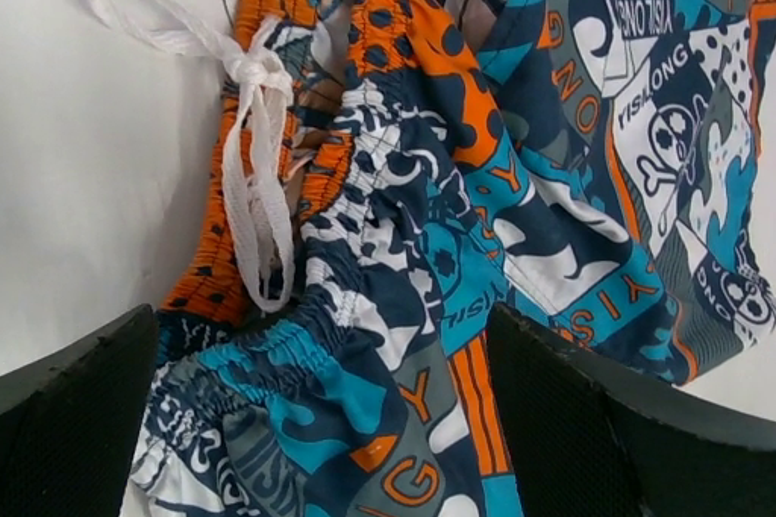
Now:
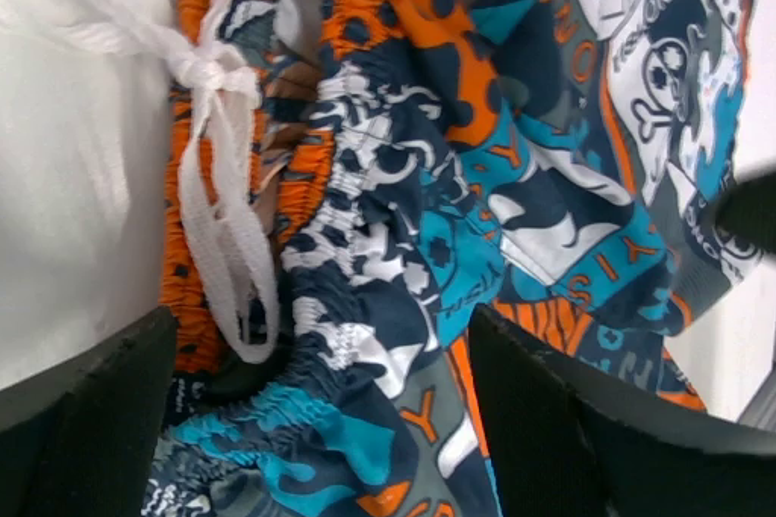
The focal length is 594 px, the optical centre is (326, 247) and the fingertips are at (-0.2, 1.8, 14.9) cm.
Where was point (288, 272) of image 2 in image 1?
[305, 241]
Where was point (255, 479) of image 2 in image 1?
[262, 417]
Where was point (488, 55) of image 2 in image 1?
[492, 90]
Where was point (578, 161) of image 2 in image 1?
[578, 198]
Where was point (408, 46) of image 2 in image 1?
[420, 74]
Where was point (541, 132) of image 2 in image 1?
[541, 164]
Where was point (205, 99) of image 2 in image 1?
[250, 91]
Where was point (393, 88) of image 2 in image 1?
[405, 106]
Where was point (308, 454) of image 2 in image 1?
[310, 400]
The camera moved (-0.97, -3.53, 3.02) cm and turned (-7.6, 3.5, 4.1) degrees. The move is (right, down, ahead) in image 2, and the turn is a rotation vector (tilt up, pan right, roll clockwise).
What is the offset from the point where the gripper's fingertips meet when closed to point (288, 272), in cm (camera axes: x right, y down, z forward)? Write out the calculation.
Same point in image 1: (305, 241)
Lens distortion: small
With the camera's turn undone = (305, 241) rotated by (7.6, -3.5, -4.1) degrees = (265, 164)
Disparity in y = 164 - 272 = -108 px
Pixels from centre = 164 - 247 = -83 px
Depth = (focal length * move down - pixels from centre * move ahead) / disparity = (594 * (-3.53) - (-83) * 3.02) / (-108) = (-2096.82 - (-250.66)) / (-108) = -1846.16 / (-108) = 17.1 cm
Right of the camera = (x - centre x) * depth / focal length = (288 - 326) * 17.1 / 594 = -1.1 cm
Down from the camera = (y - centre y) * depth / focal length = (272 - 247) * 17.1 / 594 = 0.7 cm
From the fingertips = (right, down, depth) - fingertips = (-1.1, 0.7, 17.1) - (-0.2, 1.8, 14.9) = (-0.9, -1.1, 2.2) cm
If I closed now, would that point be between the fingertips? no
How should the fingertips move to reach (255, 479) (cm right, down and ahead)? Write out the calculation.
Same point in image 1: (262, 417)
Lens distortion: small
With the camera's turn undone = (262, 417) rotated by (7.6, -3.5, -4.1) degrees = (237, 341)
Disparity in y = 341 - 479 = -138 px
Pixels from centre = 341 - 247 = 94 px
Depth = (focal length * move down - pixels from centre * move ahead) / disparity = (594 * (-3.53) - 94 * 3.02) / (-138) = (-2096.82 - 283.88) / (-138) = -2380.7 / (-138) = 17.3 cm
Right of the camera = (x - centre x) * depth / focal length = (255 - 326) * 17.3 / 594 = -2.1 cm
Down from the camera = (y - centre y) * depth / focal length = (479 - 247) * 17.3 / 594 = 6.8 cm
From the fingertips = (right, down, depth) - fingertips = (-2.1, 6.8, 17.3) - (-0.2, 1.8, 14.9) = (-1.9, 5.0, 2.4) cm
If I closed now, would that point be between the fingertips? no
